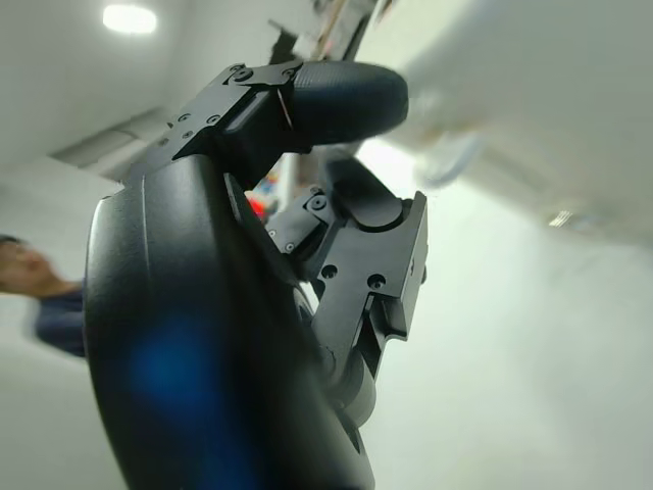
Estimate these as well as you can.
From the lens, the point at (559, 380) is about 156mm away.
Seen from the camera, the point at (601, 439) lies at a depth of 133mm.
The estimated depth of the point at (584, 438) from the camera is 139mm.
The distance between the camera and the point at (598, 419) comes out to 136mm.
